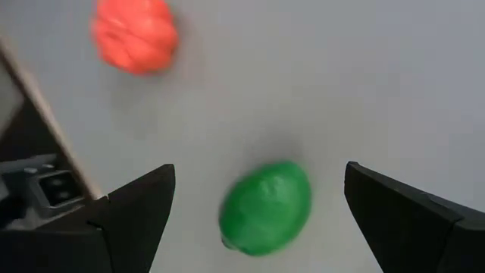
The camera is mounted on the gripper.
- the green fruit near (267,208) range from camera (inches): 7.4
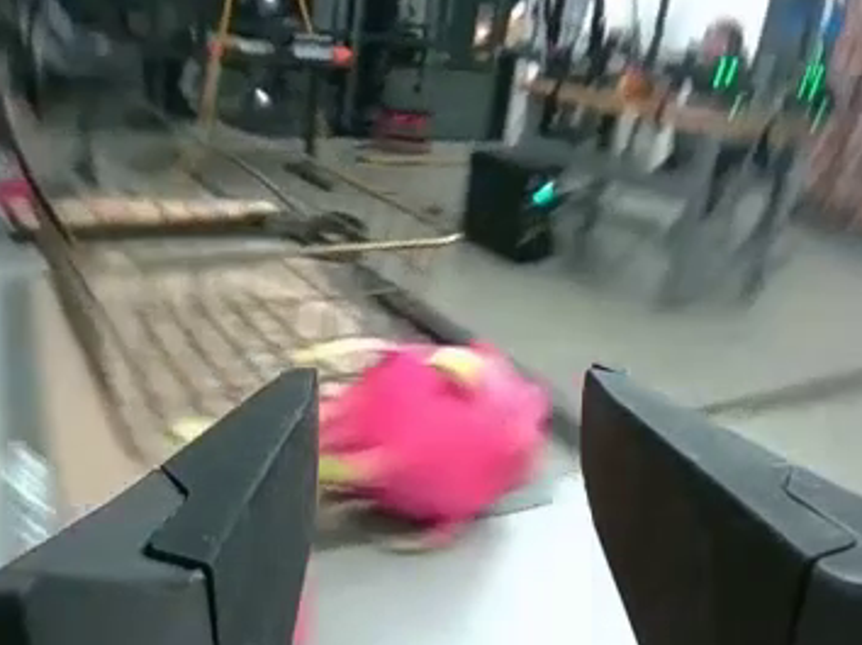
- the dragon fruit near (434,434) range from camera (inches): 14.3
